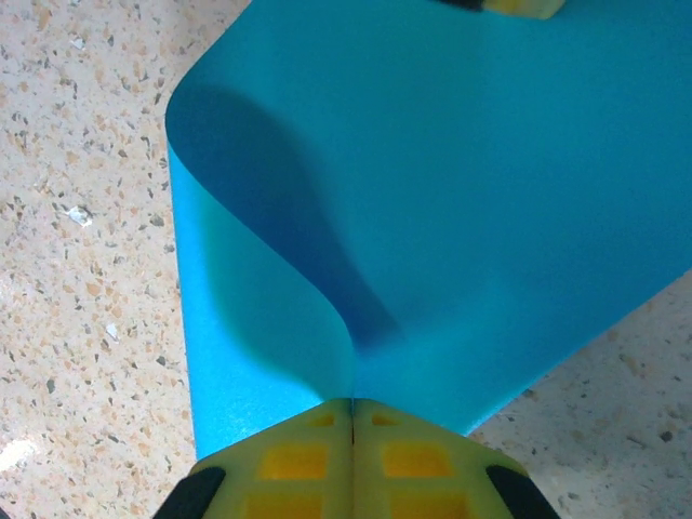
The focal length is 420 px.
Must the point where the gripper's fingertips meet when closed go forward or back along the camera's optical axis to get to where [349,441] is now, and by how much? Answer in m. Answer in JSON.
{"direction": "back", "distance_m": 0.022}

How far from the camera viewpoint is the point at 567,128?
0.077 meters

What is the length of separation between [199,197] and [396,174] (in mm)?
49

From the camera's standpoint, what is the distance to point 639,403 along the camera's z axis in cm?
8.2

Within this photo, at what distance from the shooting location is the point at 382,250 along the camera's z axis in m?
0.091

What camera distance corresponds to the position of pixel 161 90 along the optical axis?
0.107 m

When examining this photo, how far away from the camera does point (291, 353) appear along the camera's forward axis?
0.329ft

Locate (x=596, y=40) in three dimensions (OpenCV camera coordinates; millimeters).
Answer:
(44, -39, 74)

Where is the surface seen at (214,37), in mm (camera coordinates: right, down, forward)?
(-32, -54, 100)

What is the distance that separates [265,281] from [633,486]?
0.290 feet

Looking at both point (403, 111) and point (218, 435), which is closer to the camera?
point (403, 111)

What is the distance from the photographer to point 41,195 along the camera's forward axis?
126mm

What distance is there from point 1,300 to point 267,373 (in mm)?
103

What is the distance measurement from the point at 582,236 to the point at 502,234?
14mm

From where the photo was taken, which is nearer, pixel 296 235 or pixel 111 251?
pixel 296 235

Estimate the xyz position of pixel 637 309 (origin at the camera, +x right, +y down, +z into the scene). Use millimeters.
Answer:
(55, 9, 80)

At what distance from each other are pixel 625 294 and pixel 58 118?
14.8 centimetres

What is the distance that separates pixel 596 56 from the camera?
74mm

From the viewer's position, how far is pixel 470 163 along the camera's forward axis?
83mm

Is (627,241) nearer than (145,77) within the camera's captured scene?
Yes

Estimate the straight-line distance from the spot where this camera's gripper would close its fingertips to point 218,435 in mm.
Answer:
41

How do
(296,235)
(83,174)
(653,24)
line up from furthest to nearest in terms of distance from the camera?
(83,174), (296,235), (653,24)

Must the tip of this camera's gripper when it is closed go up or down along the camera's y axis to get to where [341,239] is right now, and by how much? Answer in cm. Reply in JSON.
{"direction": "up", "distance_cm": 4.0}

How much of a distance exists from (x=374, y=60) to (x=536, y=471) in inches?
3.69

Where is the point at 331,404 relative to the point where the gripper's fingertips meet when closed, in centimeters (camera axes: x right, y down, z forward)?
(-0.5, -0.6, -0.7)

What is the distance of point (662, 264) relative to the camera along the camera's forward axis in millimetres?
76

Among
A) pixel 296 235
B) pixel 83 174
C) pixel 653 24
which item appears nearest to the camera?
pixel 653 24
